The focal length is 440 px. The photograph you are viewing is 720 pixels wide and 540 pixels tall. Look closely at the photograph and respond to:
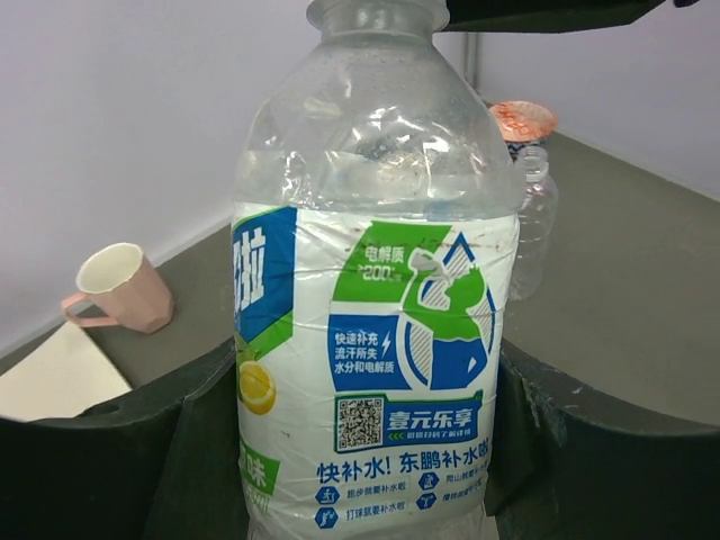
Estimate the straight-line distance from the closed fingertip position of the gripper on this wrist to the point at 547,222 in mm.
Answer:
377

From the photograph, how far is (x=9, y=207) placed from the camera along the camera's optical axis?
1.850 ft

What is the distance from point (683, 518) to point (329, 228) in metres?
0.06

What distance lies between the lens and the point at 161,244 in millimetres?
726

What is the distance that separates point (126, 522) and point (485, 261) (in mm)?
71

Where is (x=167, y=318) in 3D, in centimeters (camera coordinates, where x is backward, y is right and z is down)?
(-60.8, -27.6, 6.7)

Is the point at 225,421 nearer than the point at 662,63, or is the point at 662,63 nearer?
the point at 225,421

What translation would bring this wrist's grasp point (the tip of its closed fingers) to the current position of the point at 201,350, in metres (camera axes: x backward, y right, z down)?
(-0.433, -0.219, 0.087)

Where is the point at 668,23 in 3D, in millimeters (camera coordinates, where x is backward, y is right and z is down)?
(-603, 420, -343)

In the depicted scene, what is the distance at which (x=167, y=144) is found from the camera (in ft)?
2.12

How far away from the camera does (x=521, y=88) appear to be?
86.2 centimetres

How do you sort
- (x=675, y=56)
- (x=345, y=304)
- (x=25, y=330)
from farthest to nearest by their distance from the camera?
(x=25, y=330) > (x=675, y=56) > (x=345, y=304)

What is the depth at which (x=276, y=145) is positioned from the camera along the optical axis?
0.269 feet

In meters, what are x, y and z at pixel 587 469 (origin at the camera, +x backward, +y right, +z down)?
(-0.061, 0.031, 0.028)

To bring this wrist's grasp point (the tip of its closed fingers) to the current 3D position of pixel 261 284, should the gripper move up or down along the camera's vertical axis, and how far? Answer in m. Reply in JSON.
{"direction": "up", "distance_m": 0.017}

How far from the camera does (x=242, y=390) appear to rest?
89 mm

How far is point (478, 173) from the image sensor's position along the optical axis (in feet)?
0.27

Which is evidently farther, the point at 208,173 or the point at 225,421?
the point at 208,173

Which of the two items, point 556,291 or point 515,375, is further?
point 556,291

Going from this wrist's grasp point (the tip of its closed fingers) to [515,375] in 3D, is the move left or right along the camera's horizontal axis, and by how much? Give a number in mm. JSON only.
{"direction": "right", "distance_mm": 31}

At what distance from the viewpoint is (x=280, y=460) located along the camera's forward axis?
83 mm

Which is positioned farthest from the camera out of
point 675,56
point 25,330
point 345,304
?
point 25,330

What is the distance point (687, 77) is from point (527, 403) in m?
0.75

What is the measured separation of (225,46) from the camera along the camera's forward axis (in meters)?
0.62

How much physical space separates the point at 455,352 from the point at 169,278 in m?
0.68

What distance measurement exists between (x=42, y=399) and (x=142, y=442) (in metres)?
0.63

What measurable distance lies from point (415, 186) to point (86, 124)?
64.0cm
